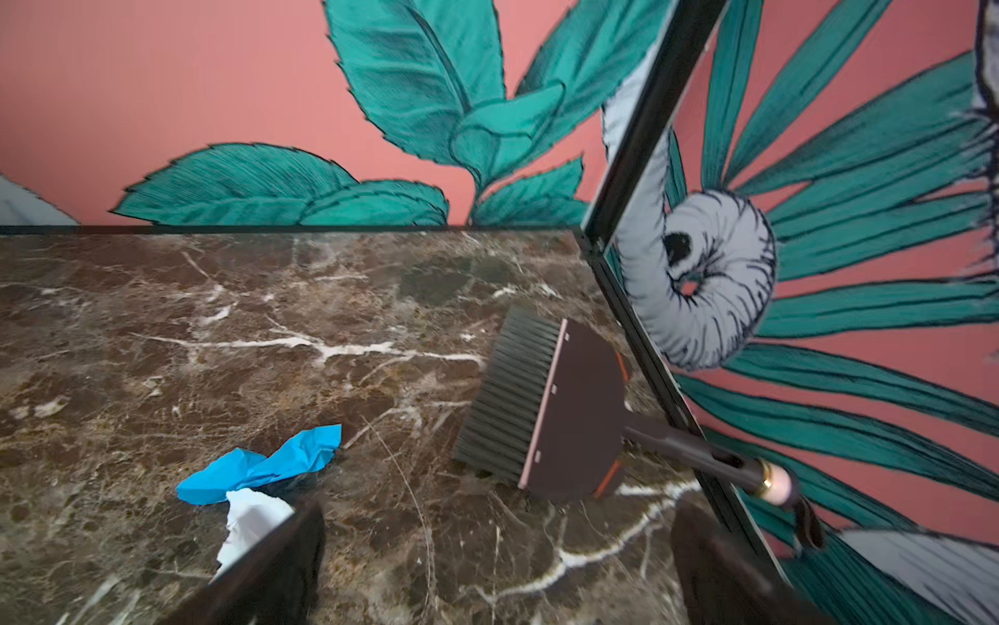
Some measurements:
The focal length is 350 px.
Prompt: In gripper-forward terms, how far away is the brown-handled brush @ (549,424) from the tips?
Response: 156 millimeters.

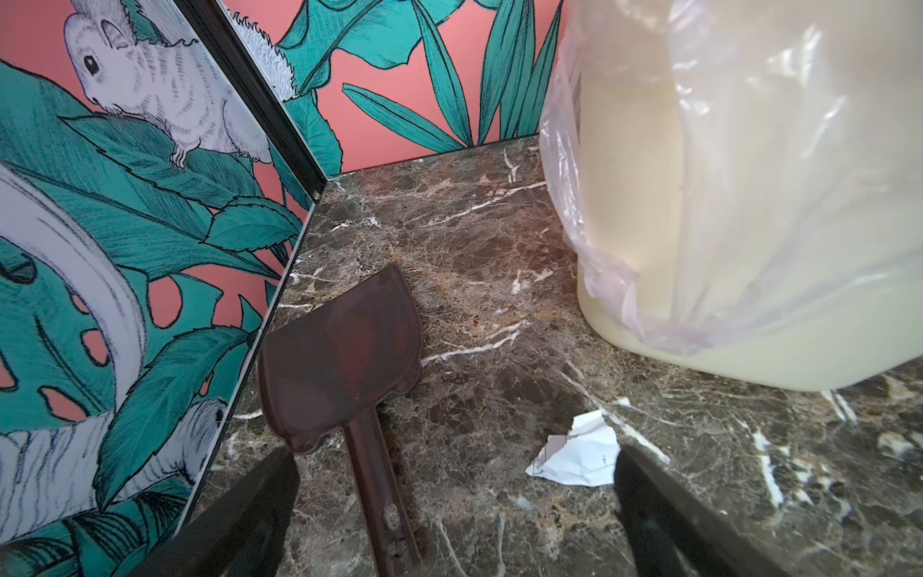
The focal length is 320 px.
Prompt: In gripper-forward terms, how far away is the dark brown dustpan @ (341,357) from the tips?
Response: 190 millimeters.

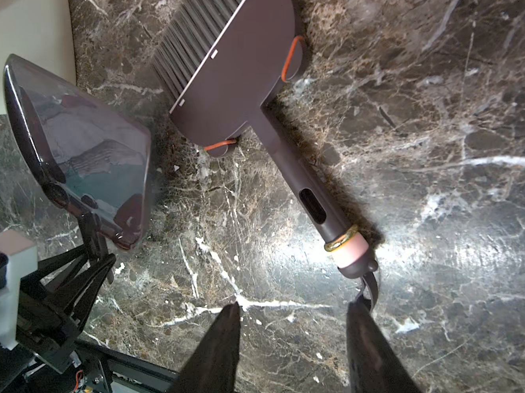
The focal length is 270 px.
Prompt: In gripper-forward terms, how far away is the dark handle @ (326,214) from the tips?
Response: 99 millimeters.

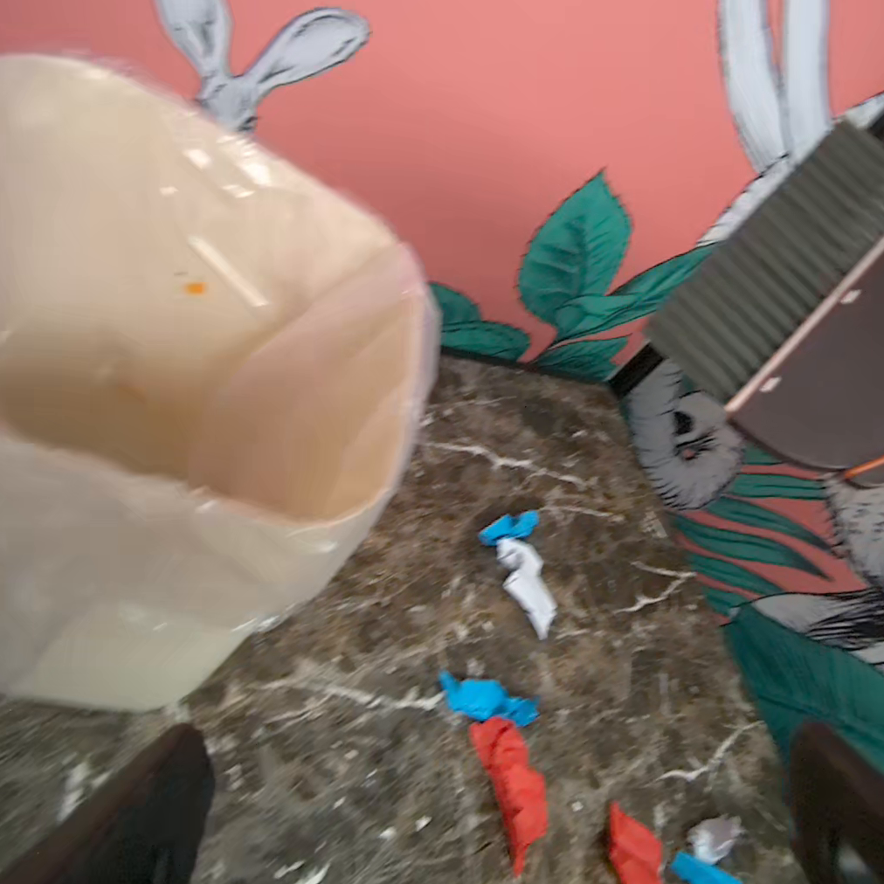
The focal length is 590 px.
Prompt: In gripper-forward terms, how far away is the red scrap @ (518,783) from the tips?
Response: 237 millimeters.

